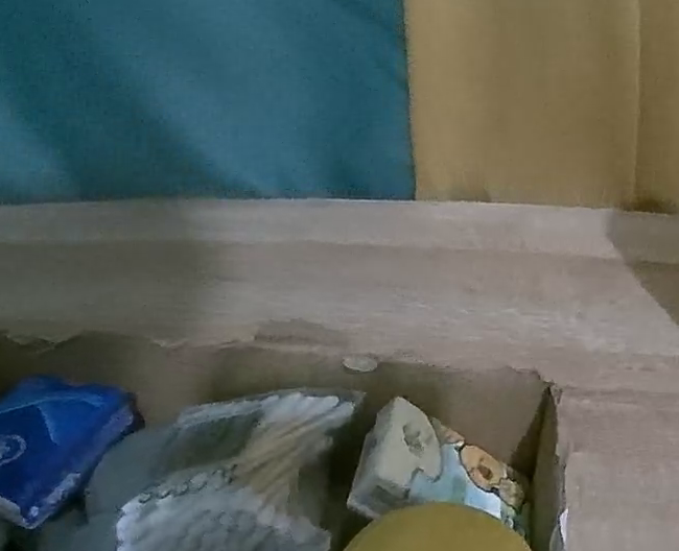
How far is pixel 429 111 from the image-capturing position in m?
0.436

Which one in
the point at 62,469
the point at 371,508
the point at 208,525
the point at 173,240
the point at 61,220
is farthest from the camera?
the point at 61,220

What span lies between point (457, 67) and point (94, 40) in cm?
26.0

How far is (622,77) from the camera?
38.0 centimetres

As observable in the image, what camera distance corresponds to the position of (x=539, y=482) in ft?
0.663

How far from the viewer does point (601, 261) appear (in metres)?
0.393

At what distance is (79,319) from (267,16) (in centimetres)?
23.6

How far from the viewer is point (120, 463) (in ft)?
0.761

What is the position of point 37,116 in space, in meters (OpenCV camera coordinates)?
(-0.249, -0.142, 0.488)

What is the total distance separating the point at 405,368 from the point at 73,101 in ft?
1.267

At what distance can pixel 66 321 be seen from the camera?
0.390 meters

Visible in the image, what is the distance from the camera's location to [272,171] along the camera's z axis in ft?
1.620

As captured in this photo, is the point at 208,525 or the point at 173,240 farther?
the point at 173,240

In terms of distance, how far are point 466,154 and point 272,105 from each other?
143 mm

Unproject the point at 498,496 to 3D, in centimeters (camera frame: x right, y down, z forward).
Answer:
(5.4, 7.3, 20.2)

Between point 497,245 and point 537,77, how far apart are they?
0.384 ft

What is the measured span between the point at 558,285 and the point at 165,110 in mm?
309

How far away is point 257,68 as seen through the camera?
1.439 ft

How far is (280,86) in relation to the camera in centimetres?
44.5

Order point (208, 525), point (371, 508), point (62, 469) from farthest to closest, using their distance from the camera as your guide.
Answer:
1. point (62, 469)
2. point (371, 508)
3. point (208, 525)

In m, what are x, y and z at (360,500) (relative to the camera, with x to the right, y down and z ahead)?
(0.007, 0.070, 0.191)

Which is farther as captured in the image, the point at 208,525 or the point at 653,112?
the point at 653,112

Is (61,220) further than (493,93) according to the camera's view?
Yes
